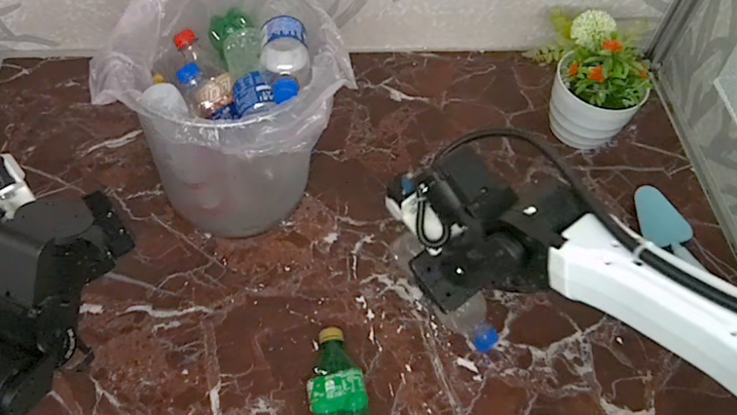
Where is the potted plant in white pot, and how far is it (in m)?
(603, 80), 0.989 m
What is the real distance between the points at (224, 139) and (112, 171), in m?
0.359
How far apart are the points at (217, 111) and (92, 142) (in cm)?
32.7
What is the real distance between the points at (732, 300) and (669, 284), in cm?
3.9
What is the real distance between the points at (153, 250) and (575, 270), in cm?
60.6
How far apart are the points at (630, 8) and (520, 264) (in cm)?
78.6
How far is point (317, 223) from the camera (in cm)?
102.2
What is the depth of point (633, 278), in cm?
52.2
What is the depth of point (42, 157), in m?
1.107
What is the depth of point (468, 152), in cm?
66.7
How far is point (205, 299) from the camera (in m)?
0.948
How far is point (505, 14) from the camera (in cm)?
121.5
